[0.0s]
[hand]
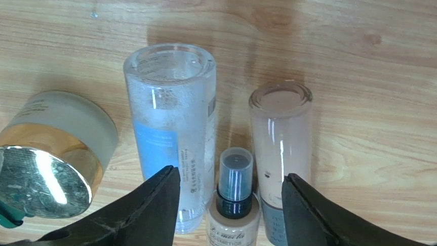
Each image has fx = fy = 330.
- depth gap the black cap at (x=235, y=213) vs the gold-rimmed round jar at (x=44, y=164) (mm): 35
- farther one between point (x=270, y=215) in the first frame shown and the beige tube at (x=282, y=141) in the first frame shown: point (x=270, y=215) in the first frame shown
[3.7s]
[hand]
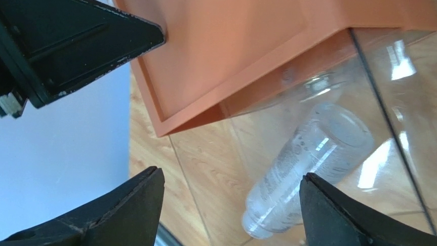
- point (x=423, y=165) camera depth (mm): 247
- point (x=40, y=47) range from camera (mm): 178
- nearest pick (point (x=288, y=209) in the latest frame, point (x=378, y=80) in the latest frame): point (x=288, y=209) in the latest frame
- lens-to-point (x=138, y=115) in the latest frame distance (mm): 567
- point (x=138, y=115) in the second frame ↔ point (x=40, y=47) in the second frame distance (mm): 392
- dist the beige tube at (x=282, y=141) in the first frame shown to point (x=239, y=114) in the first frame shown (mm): 33
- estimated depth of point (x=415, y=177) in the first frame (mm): 210
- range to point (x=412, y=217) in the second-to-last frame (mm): 236
